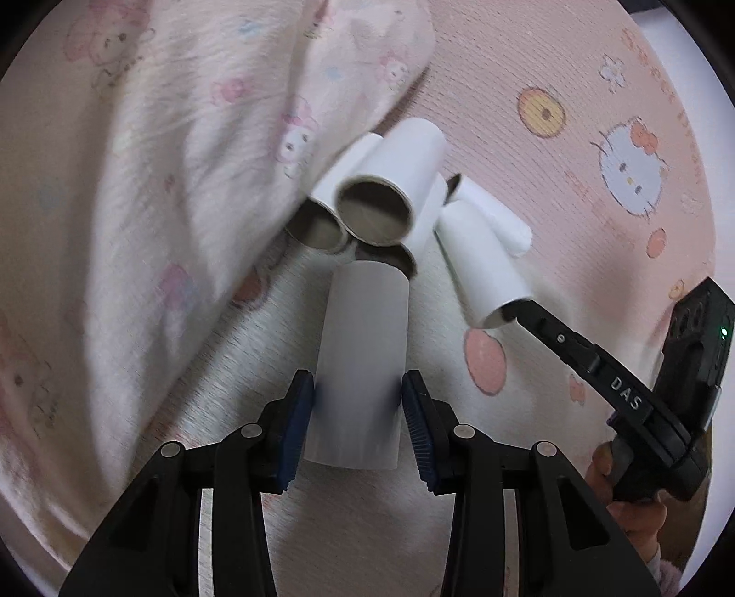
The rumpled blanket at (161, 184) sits 2.4 inches from the camera.
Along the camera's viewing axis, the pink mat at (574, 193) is 10.8 inches out.
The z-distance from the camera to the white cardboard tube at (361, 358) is 4.5 inches.
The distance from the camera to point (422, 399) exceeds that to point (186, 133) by 1.3 inches.
